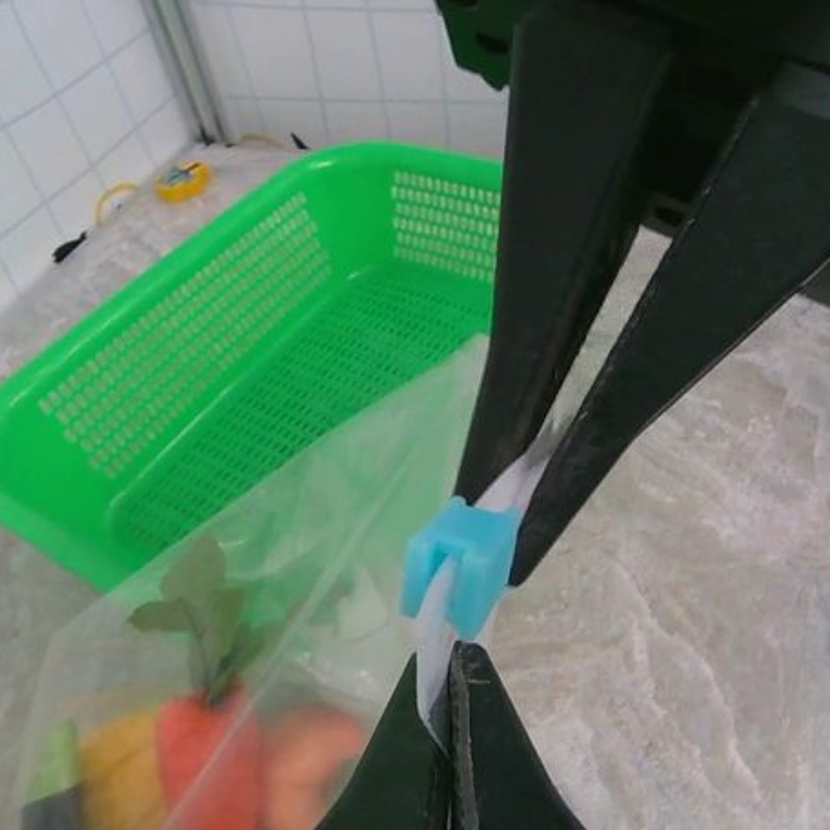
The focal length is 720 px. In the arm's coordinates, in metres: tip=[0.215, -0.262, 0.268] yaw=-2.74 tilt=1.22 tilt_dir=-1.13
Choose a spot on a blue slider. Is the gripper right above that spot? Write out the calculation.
Blue slider: at (463, 557)
Spot straight below the gripper: (450, 685)
Offset right in the image ≈ 0.002 m
Offset up in the image ≈ 0.013 m
Image right, in the arm's axes = (cos(yaw), sin(yaw)) = (cos(-2.74), sin(-2.74)) = (-0.920, -0.391)
Image up, in the arm's axes = (-sin(yaw), cos(yaw)) = (0.391, -0.920)
Move = offset right * image right + offset up * image up = 0.002 * (-0.920, -0.391) + 0.013 * (0.391, -0.920) = (0.003, -0.013) m
New position = tip + move = (0.215, -0.262) + (0.003, -0.013) = (0.218, -0.275) m
Distance to move = sqrt(0.003^2 + (-0.013)^2) = 0.013 m
Lined up (within 0.02 m)? 0.013 < 0.02, so yes
